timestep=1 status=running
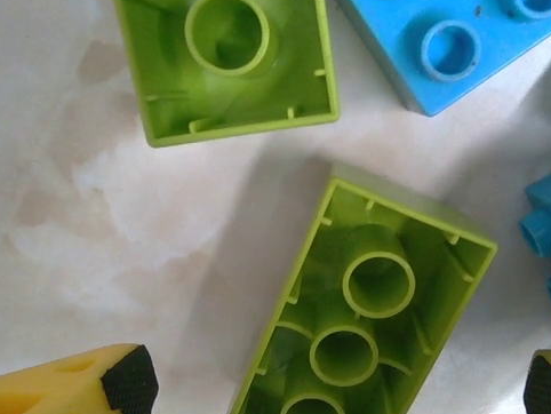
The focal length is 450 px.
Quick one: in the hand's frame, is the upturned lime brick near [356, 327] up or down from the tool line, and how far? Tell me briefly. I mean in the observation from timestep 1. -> About 0.6 in up.
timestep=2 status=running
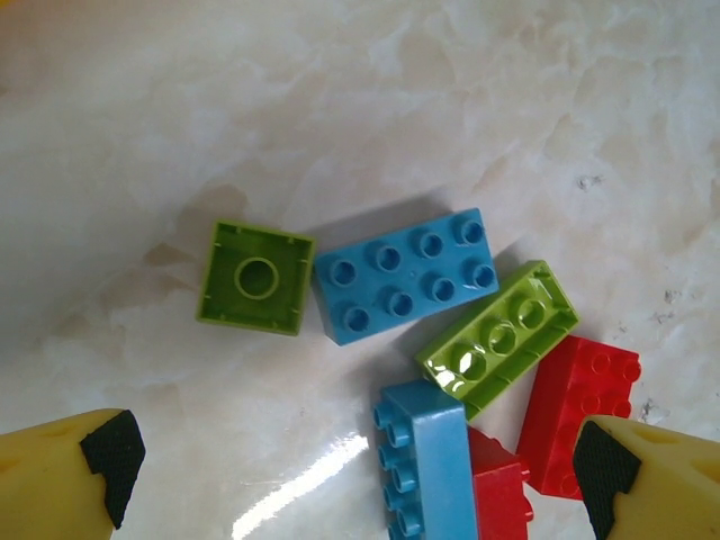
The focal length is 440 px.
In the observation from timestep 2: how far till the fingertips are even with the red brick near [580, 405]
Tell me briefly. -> That'd be 2.5 in.
